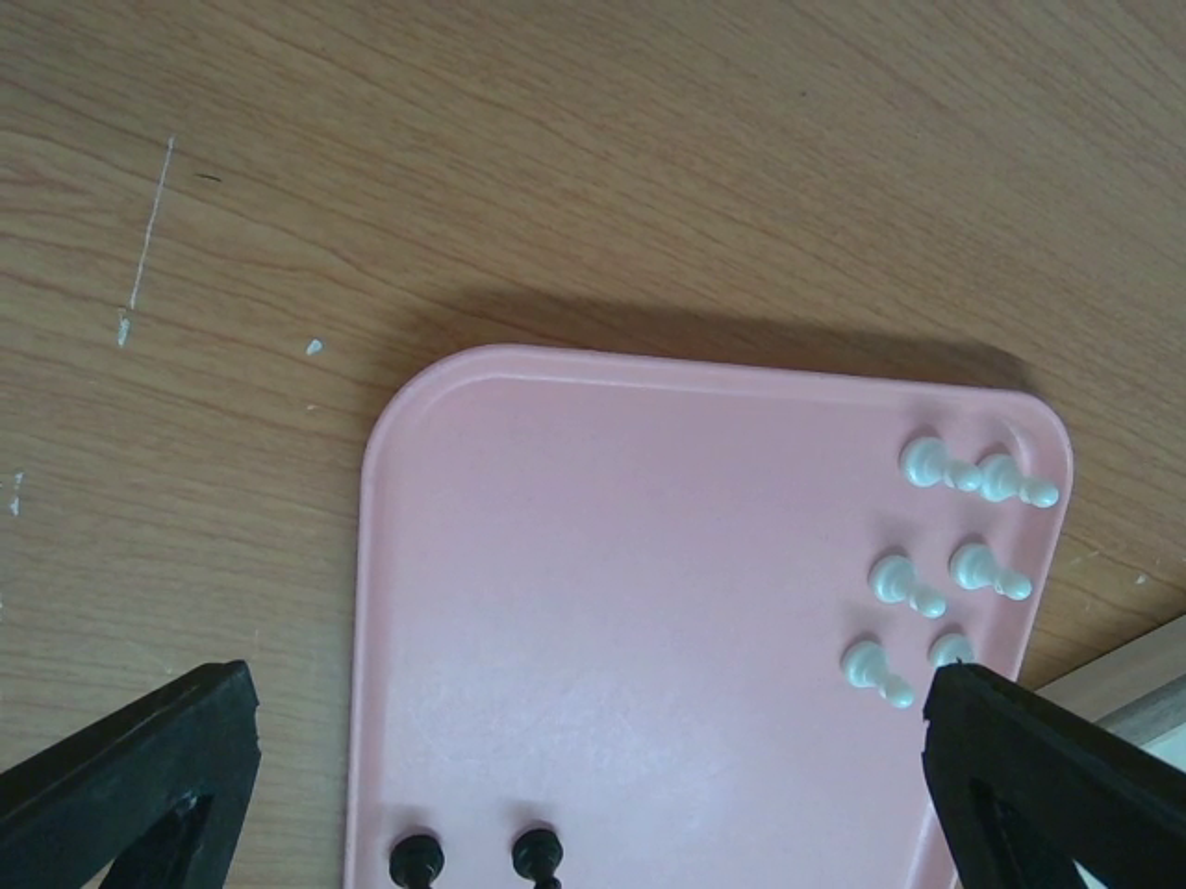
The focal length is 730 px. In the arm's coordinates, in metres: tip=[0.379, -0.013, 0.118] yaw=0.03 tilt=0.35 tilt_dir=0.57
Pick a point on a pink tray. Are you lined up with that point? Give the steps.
Pink tray: at (619, 550)
Where the gripper would land: (474, 485)
Offset right in the image ≈ 0.040 m
Offset up in the image ≈ -0.023 m
Image right, in the arm's axes = (cos(yaw), sin(yaw)) = (cos(0.03), sin(0.03)) = (1.000, 0.030)
Image up, in the arm's axes = (-sin(yaw), cos(yaw)) = (-0.030, 1.000)
Move = offset right * image right + offset up * image up = 0.040 * (1.000, 0.030) + (-0.023) * (-0.030, 1.000) = (0.041, -0.022) m
Target = tip + move = (0.379, -0.013) + (0.041, -0.022) = (0.420, -0.035) m
Length of the move = sqrt(0.041^2 + (-0.022)^2) = 0.047 m
Lined up (within 0.02 m)? 0.047 >= 0.02, so no
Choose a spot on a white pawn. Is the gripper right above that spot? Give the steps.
White pawn: at (866, 671)
Where the gripper would land: (474, 485)
Offset right in the image ≈ 0.123 m
Offset up in the image ≈ -0.074 m
Image right, in the arm's axes = (cos(yaw), sin(yaw)) = (cos(0.03), sin(0.03)) = (1.000, 0.030)
Image up, in the arm's axes = (-sin(yaw), cos(yaw)) = (-0.030, 1.000)
Move = offset right * image right + offset up * image up = 0.123 * (1.000, 0.030) + (-0.074) * (-0.030, 1.000) = (0.125, -0.070) m
Target = tip + move = (0.379, -0.013) + (0.125, -0.070) = (0.504, -0.083) m
Length of the move = sqrt(0.125^2 + (-0.070)^2) = 0.143 m
Lined up (within 0.02 m)? 0.143 >= 0.02, so no
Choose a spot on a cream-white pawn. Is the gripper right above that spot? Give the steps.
Cream-white pawn: at (895, 582)
Where the gripper would land: (474, 485)
Offset right in the image ≈ 0.131 m
Offset up in the image ≈ -0.043 m
Image right, in the arm's axes = (cos(yaw), sin(yaw)) = (cos(0.03), sin(0.03)) = (1.000, 0.030)
Image up, in the arm's axes = (-sin(yaw), cos(yaw)) = (-0.030, 1.000)
Move = offset right * image right + offset up * image up = 0.131 * (1.000, 0.030) + (-0.043) * (-0.030, 1.000) = (0.132, -0.039) m
Target = tip + move = (0.379, -0.013) + (0.132, -0.039) = (0.511, -0.052) m
Length of the move = sqrt(0.132^2 + (-0.039)^2) = 0.138 m
Lined up (within 0.02 m)? 0.138 >= 0.02, so no
